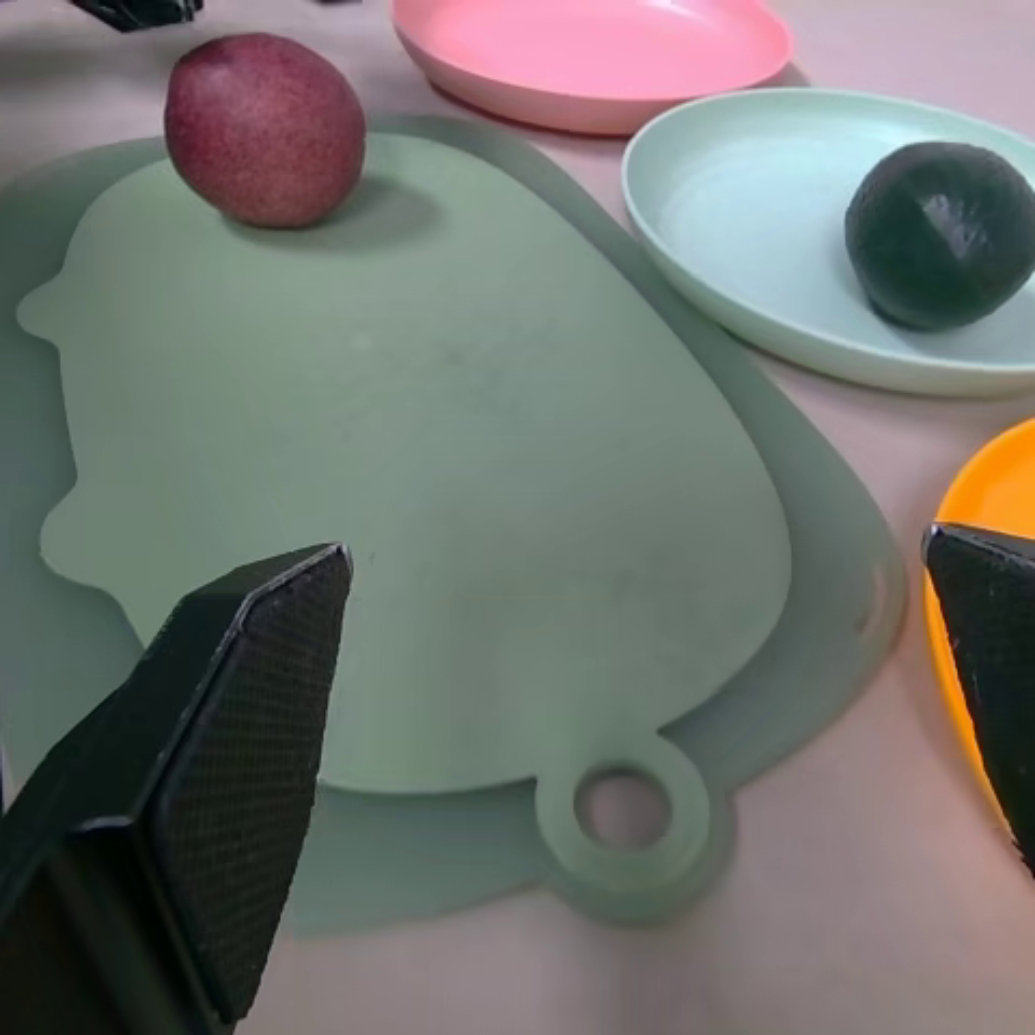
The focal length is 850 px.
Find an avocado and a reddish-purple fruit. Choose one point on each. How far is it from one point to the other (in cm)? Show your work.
Avocado: pixel (945, 221), depth: about 24.3 cm
Reddish-purple fruit: pixel (264, 117), depth: about 25.2 cm
Offset in the image plane: about 20.3 cm
Depth offset = 25.2 - 24.3 = 0.9 cm
Total distance = sqrt(offset in the image plane^2 + depth offset^2) = sqrt(20.3^2 + 0.9^2) = 20.3 cm
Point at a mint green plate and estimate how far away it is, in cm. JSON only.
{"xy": [738, 182], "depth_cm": 33.9}
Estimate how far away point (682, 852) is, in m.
0.16
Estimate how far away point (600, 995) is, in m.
0.14
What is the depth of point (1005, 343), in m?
0.27
